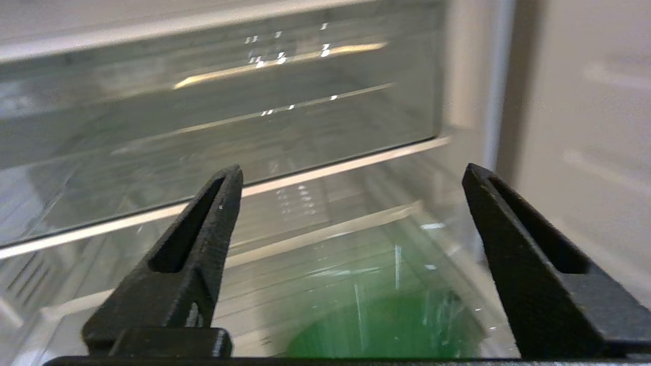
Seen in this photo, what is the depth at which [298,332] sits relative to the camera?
0.369 metres

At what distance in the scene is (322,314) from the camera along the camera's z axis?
1.243 feet

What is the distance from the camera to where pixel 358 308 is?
15.14 inches

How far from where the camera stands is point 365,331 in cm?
37.6

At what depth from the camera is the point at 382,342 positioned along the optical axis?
0.374 meters

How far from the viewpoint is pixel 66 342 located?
31.3 cm

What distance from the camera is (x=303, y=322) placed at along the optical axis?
373mm
